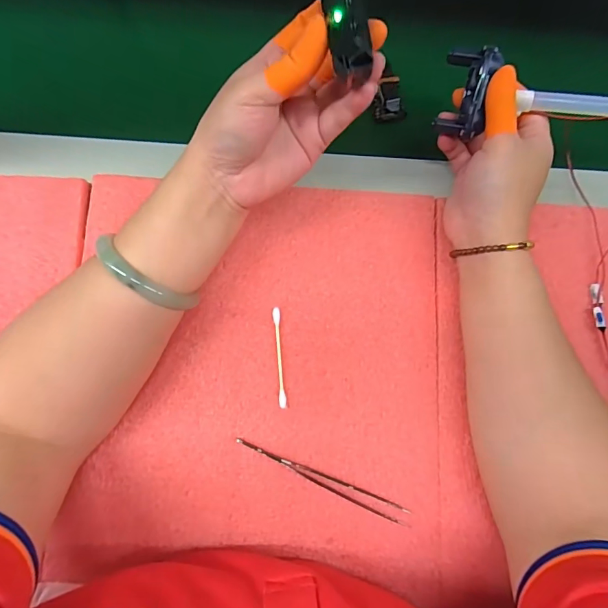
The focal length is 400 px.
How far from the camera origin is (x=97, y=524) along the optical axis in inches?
10.82

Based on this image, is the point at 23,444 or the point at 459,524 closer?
the point at 23,444

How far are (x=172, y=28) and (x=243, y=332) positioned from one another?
639 mm

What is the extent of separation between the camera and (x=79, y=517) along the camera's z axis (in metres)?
0.275

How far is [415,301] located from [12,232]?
1.002 feet

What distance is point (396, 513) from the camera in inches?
11.25

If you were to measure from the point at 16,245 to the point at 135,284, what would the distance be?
0.436ft

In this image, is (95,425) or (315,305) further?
(315,305)

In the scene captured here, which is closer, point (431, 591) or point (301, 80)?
point (301, 80)

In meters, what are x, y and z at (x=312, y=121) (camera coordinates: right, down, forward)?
(0.005, -0.112, 0.246)

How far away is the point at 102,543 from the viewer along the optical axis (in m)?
0.274

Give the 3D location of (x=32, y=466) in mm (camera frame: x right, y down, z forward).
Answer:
(-145, 87, 214)

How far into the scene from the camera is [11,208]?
0.297 meters

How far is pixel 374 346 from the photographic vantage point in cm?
30.4

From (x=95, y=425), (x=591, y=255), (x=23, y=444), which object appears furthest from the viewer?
(x=591, y=255)

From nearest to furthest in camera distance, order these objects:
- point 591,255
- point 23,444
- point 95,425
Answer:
point 23,444 → point 95,425 → point 591,255

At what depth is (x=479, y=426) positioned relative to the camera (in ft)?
0.916

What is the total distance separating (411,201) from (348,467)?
211mm

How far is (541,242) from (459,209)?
0.096 metres

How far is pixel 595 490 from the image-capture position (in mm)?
238

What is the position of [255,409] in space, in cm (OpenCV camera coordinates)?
(-3.6, 7.7, 29.3)

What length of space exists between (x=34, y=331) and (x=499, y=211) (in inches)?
11.48

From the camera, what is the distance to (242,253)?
30.9cm
